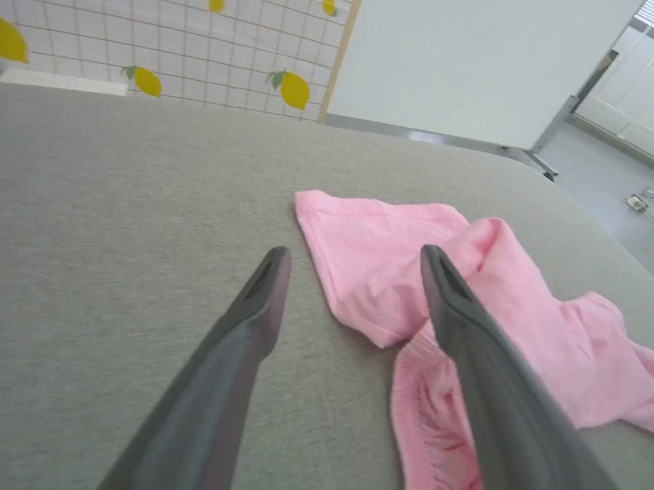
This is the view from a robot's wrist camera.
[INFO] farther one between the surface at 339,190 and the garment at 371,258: The surface at 339,190
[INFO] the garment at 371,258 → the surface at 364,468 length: 0.13 m
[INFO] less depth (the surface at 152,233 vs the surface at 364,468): The surface at 364,468
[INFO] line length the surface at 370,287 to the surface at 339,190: 0.12 m
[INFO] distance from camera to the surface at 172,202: 0.22 m
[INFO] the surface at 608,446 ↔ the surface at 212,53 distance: 0.88 m
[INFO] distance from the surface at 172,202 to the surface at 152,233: 0.03 m
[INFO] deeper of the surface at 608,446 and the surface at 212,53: The surface at 212,53
